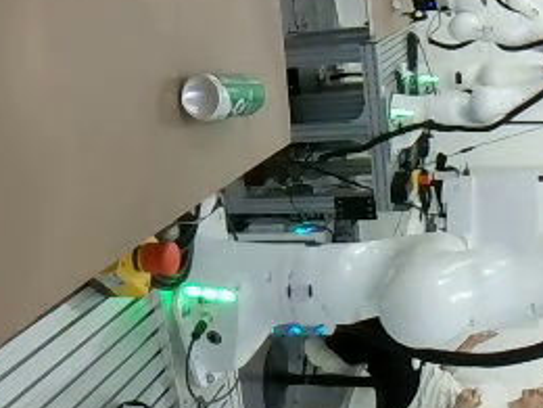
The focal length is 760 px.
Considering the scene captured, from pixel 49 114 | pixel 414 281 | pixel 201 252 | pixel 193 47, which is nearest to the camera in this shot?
pixel 49 114

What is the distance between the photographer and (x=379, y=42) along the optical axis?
8.384 feet

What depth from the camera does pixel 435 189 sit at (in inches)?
119.38

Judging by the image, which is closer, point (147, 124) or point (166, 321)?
point (147, 124)

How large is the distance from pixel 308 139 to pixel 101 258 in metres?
2.117

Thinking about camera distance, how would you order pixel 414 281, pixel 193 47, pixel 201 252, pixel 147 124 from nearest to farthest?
pixel 147 124
pixel 193 47
pixel 414 281
pixel 201 252

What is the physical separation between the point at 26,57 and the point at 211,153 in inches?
13.85

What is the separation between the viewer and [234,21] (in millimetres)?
943

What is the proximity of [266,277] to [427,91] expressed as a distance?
200.4 cm

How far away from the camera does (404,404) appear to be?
311.3cm

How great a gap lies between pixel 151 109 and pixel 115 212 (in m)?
0.121

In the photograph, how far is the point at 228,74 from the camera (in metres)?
0.920

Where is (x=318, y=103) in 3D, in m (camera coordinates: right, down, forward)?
(0.184, -0.392, 2.931)

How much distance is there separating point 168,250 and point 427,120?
6.432 ft

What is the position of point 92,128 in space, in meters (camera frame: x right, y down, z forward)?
(-0.153, -0.066, 0.636)

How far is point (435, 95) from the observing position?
2.714m

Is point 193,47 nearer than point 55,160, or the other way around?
point 55,160

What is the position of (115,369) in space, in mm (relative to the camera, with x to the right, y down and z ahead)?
(-188, 199, 886)

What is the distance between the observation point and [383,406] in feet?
10.377

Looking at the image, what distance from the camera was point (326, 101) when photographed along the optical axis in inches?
115.43

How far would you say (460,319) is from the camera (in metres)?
0.906

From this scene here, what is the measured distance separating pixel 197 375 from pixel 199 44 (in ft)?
1.526

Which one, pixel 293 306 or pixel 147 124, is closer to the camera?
pixel 147 124
